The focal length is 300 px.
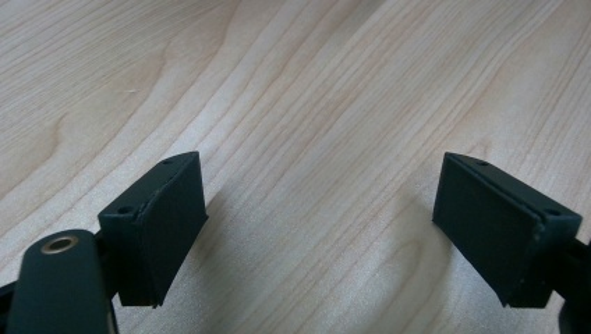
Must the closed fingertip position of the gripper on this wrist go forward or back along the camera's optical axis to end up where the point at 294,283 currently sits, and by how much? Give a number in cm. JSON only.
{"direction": "back", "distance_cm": 1.8}

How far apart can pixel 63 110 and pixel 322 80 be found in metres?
0.11

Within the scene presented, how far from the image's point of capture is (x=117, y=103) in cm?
12.4

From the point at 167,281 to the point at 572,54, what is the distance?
0.19 meters

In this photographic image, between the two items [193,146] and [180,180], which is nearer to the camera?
[180,180]

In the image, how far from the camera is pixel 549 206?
0.06 m

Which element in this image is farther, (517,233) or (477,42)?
(477,42)

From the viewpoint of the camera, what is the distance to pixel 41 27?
143 millimetres

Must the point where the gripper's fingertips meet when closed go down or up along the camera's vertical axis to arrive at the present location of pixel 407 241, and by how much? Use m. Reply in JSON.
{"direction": "down", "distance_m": 0.018}

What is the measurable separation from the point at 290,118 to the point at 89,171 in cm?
7.8

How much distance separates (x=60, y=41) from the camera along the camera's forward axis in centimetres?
13.9

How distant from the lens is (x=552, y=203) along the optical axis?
0.199ft

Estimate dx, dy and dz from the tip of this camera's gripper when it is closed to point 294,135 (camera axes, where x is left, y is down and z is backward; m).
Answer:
(0.010, -0.019, -0.005)

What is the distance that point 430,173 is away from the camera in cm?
11.1

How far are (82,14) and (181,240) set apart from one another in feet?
0.45

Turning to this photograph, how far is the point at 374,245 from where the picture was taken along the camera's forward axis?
10.0 cm

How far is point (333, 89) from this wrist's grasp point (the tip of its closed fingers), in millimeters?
42

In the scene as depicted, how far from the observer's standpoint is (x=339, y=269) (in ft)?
0.32

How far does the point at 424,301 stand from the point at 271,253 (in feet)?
0.16

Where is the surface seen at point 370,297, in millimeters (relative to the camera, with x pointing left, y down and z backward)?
(-24, 41, -93)

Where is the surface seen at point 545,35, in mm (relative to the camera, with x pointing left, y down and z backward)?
(-120, -63, -143)

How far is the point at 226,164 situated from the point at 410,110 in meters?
0.08

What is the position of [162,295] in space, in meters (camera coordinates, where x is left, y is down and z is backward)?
(0.030, 0.030, -0.069)

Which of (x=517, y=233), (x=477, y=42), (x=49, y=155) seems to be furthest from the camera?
(x=477, y=42)

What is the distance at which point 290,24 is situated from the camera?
14.5cm

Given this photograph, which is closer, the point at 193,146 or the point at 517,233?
the point at 517,233

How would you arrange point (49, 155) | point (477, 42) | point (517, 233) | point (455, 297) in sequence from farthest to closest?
point (477, 42) → point (49, 155) → point (455, 297) → point (517, 233)
